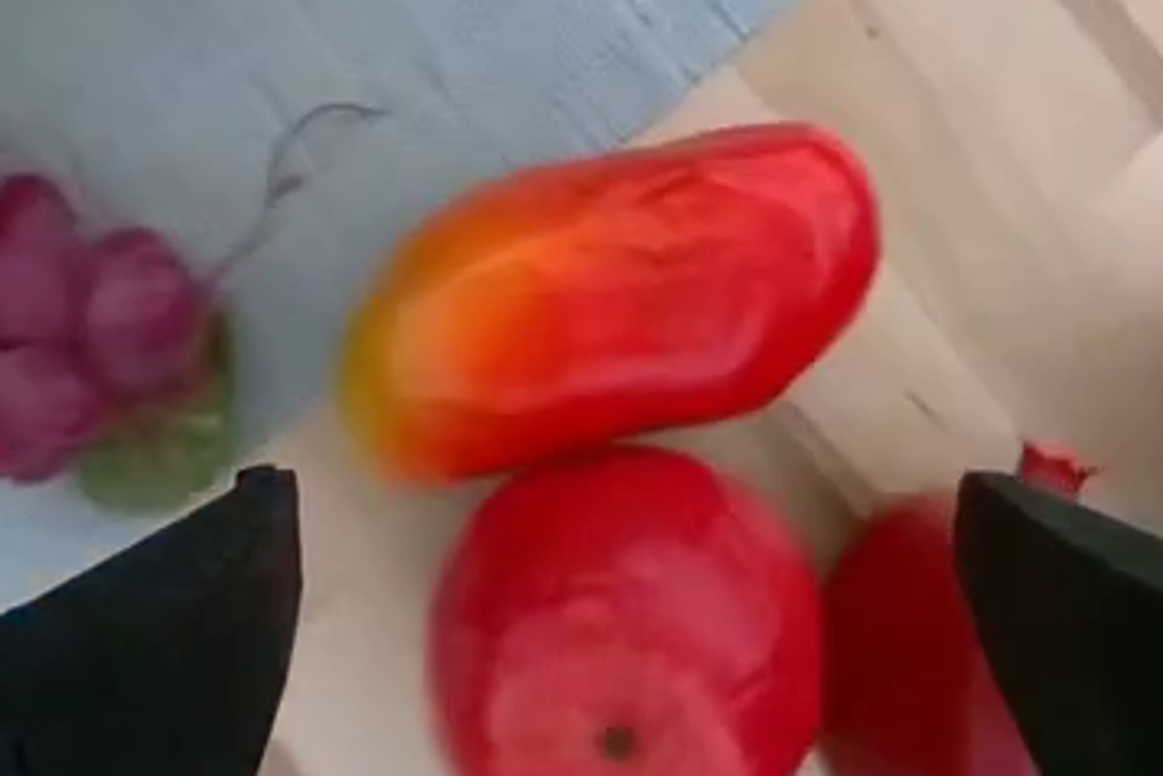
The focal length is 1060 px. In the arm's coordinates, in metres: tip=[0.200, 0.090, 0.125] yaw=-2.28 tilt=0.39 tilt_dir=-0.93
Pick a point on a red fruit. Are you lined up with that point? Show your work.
Red fruit: at (630, 595)
Where the gripper would land: (562, 437)
Error right in the image ≈ 0.011 m
Error up in the image ≈ -0.026 m
Image right, in the arm's axes = (cos(yaw), sin(yaw)) = (cos(-2.28), sin(-2.28)) = (-0.651, -0.759)
Image up, in the arm's axes = (-sin(yaw), cos(yaw)) = (0.759, -0.651)
Move = error right × image right + error up × image up = 0.011 × (-0.651, -0.759) + (-0.026) × (0.759, -0.651) = (-0.027, 0.009) m
New position = tip + move = (0.200, 0.090) + (-0.027, 0.009) = (0.173, 0.099) m
Distance to move = √((-0.027)² + 0.009²) = 0.028 m
Lined up (within 0.02 m)? 0.028 ≥ 0.02, so no
